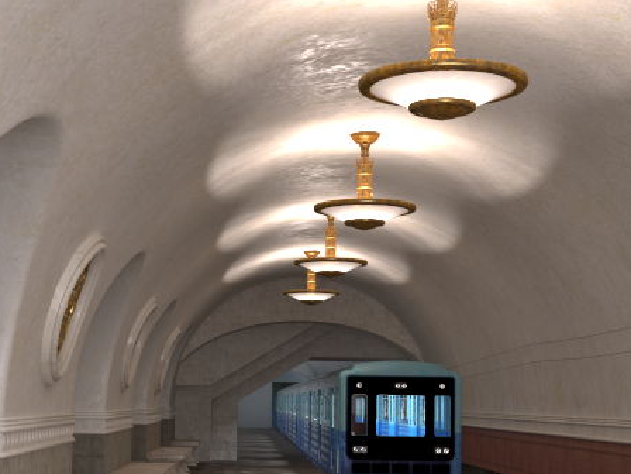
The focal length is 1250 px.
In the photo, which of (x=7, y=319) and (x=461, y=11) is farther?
(x=461, y=11)

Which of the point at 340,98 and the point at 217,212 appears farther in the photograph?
the point at 217,212

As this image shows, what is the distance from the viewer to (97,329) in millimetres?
13751

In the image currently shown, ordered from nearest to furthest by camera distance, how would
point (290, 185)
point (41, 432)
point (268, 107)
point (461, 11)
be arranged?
point (461, 11), point (41, 432), point (268, 107), point (290, 185)

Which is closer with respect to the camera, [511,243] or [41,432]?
[41,432]

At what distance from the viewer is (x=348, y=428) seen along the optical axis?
22.0 metres

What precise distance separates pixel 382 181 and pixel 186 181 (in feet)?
13.3

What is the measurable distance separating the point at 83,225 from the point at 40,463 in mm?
1889

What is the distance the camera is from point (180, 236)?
1401 cm

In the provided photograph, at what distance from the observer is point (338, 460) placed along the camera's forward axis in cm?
2214

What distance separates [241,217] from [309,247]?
5631 mm

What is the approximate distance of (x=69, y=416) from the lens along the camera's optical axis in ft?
35.6

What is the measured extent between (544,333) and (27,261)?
9.60 metres

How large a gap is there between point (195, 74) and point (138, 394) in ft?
39.9

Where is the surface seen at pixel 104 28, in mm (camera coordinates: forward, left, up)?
(6272, 1058, 1041)

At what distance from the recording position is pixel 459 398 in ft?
73.0

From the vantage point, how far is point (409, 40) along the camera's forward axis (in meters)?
9.32

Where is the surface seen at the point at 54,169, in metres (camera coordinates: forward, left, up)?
(7.34, 1.55, 0.40)

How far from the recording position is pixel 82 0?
5701 millimetres

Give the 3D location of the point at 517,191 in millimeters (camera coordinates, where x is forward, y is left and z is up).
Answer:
(13032, -2065, 463)

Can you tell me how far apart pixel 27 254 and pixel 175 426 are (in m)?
20.5

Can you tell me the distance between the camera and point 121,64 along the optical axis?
22.9 ft

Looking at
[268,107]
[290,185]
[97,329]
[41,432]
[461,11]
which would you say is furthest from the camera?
[290,185]
